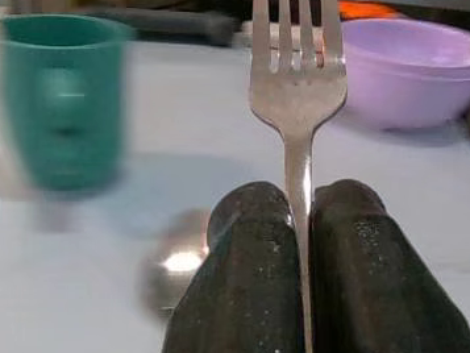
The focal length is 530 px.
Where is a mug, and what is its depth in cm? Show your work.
Pixel: (63, 62)
Opposite edges: (1, 102), (123, 102)
Size in the image = 123 - 1 = 122 px
Actual size ≈ 6.5 cm
Distance = focal length · actual size / size in the image = 530 · 6.5 / 122 = 28.2 cm
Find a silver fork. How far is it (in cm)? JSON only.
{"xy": [295, 100], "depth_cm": 11.5}
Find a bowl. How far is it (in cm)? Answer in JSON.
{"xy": [415, 71], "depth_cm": 41.9}
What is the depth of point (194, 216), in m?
0.262
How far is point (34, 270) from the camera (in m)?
0.249
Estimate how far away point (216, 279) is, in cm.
6.6
